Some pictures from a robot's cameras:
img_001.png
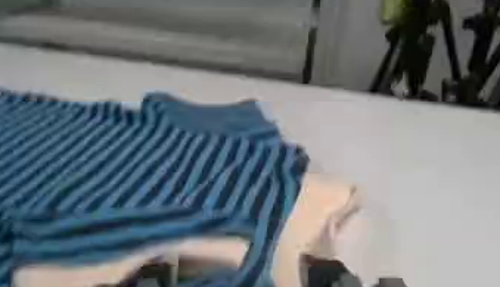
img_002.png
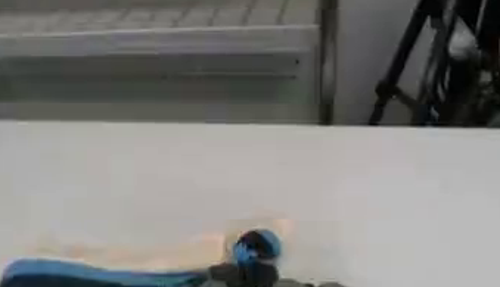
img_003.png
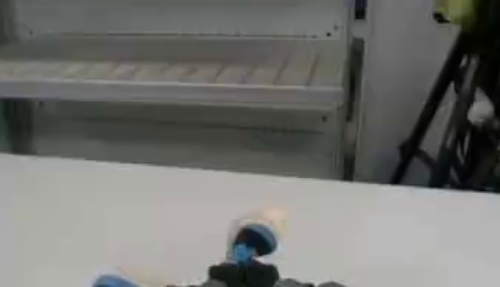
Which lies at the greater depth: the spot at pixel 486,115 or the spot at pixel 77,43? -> the spot at pixel 77,43
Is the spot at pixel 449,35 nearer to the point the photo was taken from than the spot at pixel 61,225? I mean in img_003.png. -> no
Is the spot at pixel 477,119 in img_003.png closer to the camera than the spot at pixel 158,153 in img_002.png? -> no
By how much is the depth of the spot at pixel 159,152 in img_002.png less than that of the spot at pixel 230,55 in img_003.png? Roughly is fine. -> 724 mm
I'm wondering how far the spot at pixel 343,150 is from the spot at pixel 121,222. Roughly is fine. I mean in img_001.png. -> 276 mm
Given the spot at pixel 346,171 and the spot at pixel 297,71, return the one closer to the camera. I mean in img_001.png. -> the spot at pixel 346,171
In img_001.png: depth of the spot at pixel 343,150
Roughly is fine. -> 534 mm
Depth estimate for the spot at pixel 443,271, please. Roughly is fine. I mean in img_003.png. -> 288 mm
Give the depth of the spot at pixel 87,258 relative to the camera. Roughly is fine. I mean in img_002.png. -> 236 mm
